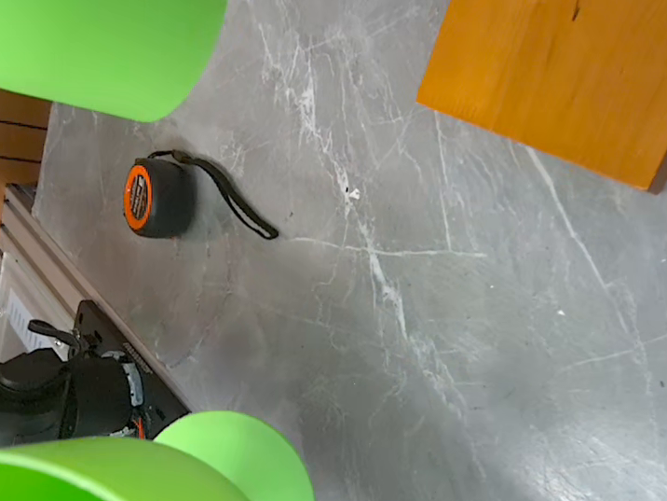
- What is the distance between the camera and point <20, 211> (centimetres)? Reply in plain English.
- Depth: 68.0 centimeters.
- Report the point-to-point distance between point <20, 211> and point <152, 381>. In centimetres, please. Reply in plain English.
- Best guess: 30.0 centimeters.
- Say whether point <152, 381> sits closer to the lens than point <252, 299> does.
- no
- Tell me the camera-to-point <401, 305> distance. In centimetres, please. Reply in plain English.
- I'd estimate 35.8 centimeters.
